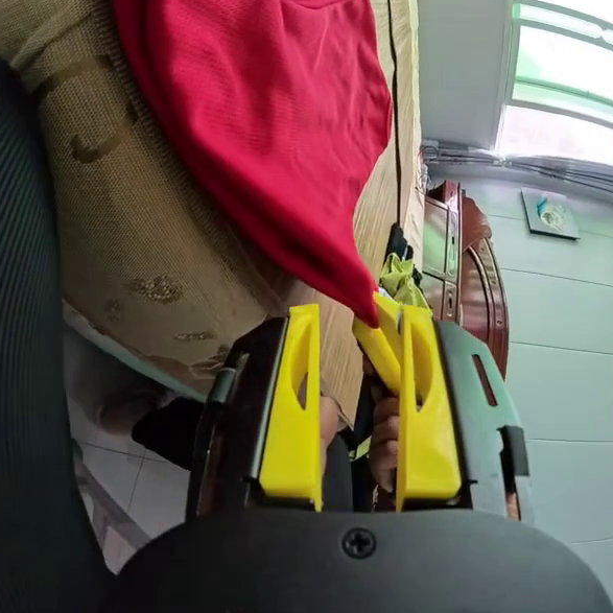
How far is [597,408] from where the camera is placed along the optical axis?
1.513 m

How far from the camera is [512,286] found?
7.719ft

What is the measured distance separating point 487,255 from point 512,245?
17.86 inches

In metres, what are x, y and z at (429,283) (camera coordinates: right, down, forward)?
(0.942, -0.183, 2.126)

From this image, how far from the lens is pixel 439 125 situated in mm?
2859

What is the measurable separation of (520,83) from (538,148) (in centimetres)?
86.9

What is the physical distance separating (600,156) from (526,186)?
1.130 metres

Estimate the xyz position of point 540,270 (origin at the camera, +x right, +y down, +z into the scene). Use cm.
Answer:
(231.2, -37.9, 232.2)

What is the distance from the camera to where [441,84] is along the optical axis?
7.921 ft

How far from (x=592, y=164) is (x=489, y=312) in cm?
261.4

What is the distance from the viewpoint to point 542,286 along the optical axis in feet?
7.343

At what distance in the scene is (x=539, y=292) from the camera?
2.220m

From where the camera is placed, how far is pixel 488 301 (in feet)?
7.250

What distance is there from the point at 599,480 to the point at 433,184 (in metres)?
3.518

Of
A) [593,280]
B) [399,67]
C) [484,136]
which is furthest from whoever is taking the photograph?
[484,136]

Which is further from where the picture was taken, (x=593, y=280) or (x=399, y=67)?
(x=593, y=280)

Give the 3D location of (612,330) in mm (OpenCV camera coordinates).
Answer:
(2805, 210, 1748)

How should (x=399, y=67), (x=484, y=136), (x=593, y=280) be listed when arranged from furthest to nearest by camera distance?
(x=484, y=136), (x=593, y=280), (x=399, y=67)

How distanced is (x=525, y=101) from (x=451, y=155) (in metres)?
1.129

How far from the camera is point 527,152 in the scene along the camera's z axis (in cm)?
265.0

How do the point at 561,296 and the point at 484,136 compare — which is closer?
the point at 561,296

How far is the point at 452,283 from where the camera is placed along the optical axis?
2.172m

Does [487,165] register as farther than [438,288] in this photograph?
Yes
